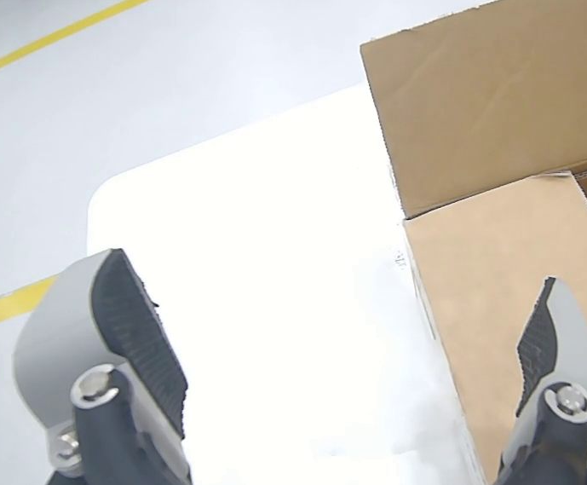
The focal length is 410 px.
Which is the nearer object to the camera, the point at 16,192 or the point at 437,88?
the point at 437,88

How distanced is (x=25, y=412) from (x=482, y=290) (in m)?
1.434

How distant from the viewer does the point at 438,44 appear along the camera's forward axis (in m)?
0.253

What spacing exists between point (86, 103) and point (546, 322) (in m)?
2.064

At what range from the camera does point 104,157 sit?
164.9 cm

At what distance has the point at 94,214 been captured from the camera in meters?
0.625

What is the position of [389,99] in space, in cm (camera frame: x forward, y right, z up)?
(26.8, 6.4, 9.5)

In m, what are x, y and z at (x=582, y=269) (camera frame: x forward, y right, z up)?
(0.231, 0.179, -0.016)

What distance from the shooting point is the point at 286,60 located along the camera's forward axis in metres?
1.600

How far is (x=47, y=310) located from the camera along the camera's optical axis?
92 mm

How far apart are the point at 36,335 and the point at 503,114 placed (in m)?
0.281

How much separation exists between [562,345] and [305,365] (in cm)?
36.4

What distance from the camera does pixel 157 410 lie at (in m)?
0.091

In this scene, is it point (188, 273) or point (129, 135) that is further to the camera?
point (129, 135)

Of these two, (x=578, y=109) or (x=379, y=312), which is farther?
(x=379, y=312)

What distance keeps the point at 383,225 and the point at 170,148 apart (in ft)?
4.136

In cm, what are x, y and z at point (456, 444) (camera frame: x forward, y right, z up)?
(35.2, 15.0, -18.7)

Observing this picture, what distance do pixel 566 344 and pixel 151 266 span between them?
526 millimetres

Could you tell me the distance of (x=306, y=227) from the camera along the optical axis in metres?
0.507

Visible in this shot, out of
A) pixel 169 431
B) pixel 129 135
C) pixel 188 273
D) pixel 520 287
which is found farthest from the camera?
pixel 129 135

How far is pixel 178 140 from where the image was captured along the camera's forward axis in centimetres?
157.5

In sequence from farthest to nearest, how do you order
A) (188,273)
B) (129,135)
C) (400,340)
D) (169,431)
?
(129,135)
(188,273)
(400,340)
(169,431)

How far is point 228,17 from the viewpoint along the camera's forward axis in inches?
71.63
